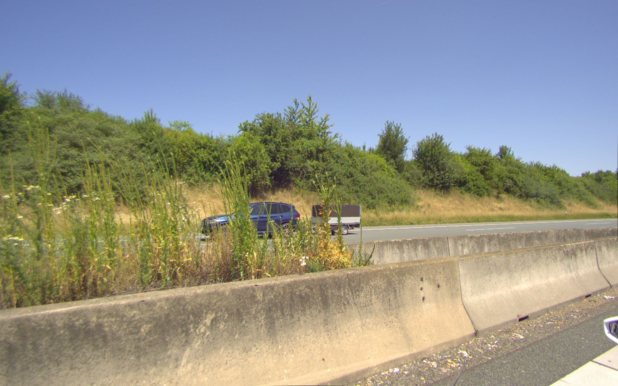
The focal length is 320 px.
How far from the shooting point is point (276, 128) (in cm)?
3041

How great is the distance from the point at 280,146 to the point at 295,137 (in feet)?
11.6

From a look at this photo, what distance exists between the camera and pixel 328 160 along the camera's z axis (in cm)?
3197

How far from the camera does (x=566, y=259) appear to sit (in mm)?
5105

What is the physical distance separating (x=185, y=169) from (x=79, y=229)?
84.2 ft

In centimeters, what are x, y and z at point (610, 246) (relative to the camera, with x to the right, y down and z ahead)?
(586, 96, 622)

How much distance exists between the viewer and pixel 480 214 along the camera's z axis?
34151mm

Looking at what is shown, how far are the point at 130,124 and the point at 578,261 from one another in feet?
103

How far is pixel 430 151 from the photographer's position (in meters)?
41.6

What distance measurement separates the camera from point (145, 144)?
983 inches

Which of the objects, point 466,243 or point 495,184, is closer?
point 466,243

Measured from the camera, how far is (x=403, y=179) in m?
37.7

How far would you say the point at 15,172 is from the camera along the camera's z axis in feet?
60.1

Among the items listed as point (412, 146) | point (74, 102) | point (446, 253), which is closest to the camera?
point (446, 253)

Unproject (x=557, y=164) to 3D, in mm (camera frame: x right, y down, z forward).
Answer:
(58449, -7122, 75308)

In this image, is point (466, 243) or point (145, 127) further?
point (145, 127)

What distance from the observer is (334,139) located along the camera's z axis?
3214cm

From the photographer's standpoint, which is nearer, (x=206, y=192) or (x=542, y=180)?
(x=206, y=192)

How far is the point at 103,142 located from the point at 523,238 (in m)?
25.5

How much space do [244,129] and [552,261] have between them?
89.4 ft

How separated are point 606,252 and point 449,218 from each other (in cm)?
2614

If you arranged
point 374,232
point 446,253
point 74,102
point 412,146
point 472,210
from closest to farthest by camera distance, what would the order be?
point 446,253
point 374,232
point 74,102
point 472,210
point 412,146

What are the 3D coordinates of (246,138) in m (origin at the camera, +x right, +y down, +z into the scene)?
(-5.47, -4.59, 26.71)
